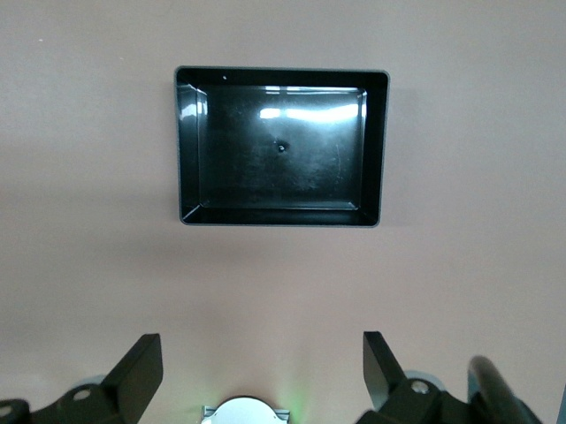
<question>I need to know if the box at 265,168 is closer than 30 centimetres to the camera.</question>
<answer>No.</answer>
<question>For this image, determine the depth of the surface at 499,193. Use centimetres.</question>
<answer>Depth: 64.1 centimetres.</answer>
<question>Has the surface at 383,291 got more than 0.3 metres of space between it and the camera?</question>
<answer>Yes.</answer>
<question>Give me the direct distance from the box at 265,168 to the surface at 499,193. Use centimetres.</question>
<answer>About 44.2 centimetres.</answer>
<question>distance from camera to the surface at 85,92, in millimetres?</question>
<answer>602 millimetres.</answer>
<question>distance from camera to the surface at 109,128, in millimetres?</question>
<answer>Approximately 616 millimetres.</answer>
